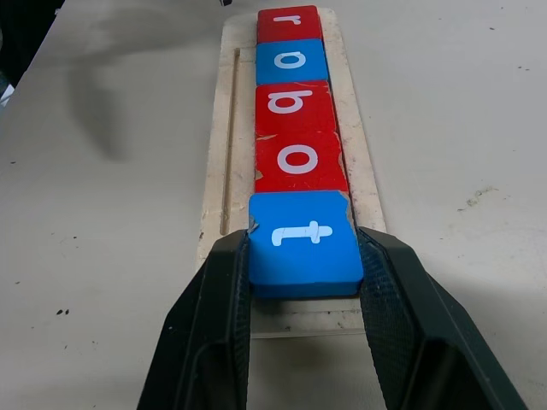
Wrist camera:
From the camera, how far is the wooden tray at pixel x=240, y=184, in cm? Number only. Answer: 12.1
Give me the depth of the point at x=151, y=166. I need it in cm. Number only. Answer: 13.7
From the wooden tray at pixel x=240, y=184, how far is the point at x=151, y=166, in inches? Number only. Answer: 1.6
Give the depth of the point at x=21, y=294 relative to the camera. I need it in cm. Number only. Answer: 11.1
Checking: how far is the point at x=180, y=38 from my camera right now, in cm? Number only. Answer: 18.8
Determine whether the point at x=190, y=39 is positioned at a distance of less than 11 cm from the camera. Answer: no
